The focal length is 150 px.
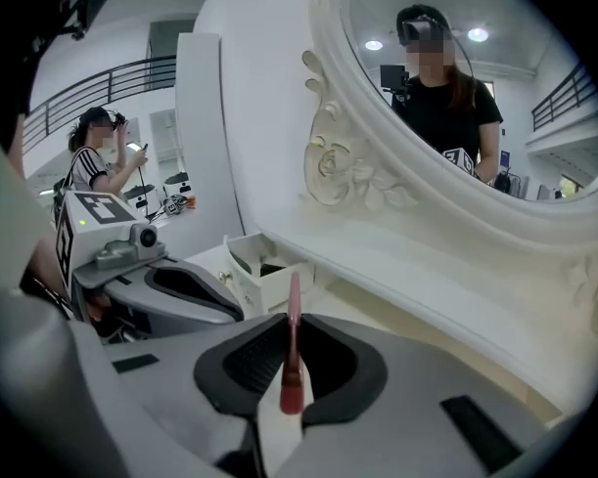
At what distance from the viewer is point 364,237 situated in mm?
208

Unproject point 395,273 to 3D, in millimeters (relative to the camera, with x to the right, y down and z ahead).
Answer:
(98, 35, 133)

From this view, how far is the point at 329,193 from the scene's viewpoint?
0.272 metres

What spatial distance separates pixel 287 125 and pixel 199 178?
63.6 cm

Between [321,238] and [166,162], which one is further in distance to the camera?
[166,162]

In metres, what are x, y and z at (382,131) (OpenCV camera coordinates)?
(0.106, -0.137, 0.150)

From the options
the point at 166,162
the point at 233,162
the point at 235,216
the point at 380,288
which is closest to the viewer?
the point at 380,288

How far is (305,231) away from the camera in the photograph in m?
0.228

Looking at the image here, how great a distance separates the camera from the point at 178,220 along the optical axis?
0.717 meters

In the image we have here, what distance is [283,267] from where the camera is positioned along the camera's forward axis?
26.5 centimetres

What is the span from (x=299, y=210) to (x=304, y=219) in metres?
0.053

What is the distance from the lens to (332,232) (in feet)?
0.723

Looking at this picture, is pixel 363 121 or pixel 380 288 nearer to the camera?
pixel 380 288

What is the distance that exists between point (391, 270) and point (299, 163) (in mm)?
329

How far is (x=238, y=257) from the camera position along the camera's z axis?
0.281 metres

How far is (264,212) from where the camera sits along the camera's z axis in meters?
0.624

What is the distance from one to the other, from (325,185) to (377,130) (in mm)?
132
